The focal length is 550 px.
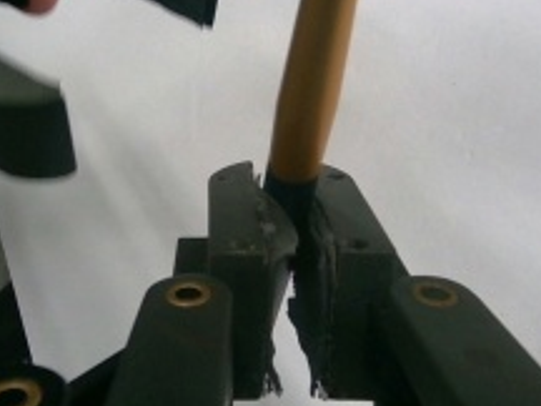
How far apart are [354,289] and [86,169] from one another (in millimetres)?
236

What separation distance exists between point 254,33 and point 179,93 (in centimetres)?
5.4

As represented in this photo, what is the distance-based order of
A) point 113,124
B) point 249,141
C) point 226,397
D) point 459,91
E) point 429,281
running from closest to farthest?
point 226,397 < point 429,281 < point 459,91 < point 249,141 < point 113,124

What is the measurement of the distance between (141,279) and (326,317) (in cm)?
17.3

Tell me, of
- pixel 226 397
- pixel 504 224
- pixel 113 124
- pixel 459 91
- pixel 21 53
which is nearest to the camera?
pixel 226 397

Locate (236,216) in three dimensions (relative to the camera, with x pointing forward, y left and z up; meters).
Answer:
(0.088, 0.006, -0.002)

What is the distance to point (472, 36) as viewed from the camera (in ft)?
0.833

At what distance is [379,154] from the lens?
237 millimetres

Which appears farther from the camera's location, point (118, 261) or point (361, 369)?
point (118, 261)

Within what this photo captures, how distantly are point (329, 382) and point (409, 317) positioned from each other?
0.061 ft

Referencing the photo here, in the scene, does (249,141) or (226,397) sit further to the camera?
(249,141)

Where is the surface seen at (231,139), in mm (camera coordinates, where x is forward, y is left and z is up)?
(265, 20, 31)

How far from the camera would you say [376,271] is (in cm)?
7.9

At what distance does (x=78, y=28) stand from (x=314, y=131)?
1.039 feet

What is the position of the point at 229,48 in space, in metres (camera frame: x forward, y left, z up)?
(0.299, 0.023, 0.086)

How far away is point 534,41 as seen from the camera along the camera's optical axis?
0.242m

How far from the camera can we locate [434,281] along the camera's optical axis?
7.7 cm

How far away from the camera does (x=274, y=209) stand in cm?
9.3

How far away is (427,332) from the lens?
6.6 cm

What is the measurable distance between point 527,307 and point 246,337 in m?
0.142

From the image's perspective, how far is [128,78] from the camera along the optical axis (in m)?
0.311

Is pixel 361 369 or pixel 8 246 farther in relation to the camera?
pixel 8 246

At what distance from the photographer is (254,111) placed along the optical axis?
27.0 centimetres
